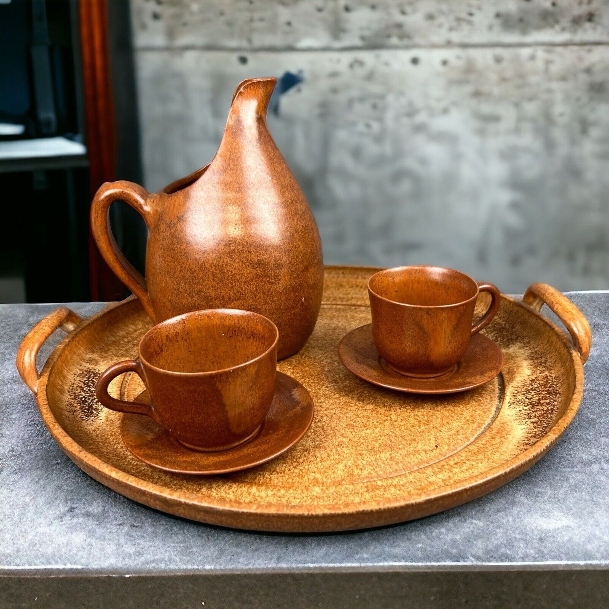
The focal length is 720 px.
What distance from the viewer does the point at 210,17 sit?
1.42 meters

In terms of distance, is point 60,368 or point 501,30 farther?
point 501,30

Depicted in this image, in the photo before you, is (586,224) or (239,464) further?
(586,224)

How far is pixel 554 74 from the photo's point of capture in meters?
1.48

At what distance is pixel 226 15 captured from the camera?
56.0 inches

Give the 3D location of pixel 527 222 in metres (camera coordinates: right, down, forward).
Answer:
(0.50, -0.18, 1.60)

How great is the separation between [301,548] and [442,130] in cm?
123

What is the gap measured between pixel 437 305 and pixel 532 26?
1.04m

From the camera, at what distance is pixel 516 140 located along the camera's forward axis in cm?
153

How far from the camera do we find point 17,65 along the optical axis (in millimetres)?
1458

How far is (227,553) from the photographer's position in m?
0.44

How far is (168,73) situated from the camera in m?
1.47

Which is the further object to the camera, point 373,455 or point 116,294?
point 116,294

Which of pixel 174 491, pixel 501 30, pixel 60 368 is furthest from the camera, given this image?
pixel 501 30

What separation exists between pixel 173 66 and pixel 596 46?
0.86 meters

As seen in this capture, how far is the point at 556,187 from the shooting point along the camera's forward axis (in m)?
1.57

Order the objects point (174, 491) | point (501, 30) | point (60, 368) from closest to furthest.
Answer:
point (174, 491) < point (60, 368) < point (501, 30)

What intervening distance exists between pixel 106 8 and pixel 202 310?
110 cm

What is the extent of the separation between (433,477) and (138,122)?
4.02ft

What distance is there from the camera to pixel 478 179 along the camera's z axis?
1.56m

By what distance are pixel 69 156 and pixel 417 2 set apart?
2.59 ft

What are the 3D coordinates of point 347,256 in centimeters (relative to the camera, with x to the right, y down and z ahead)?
(10, -11, 162)

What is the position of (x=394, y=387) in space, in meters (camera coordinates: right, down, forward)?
(0.07, 0.07, 0.58)
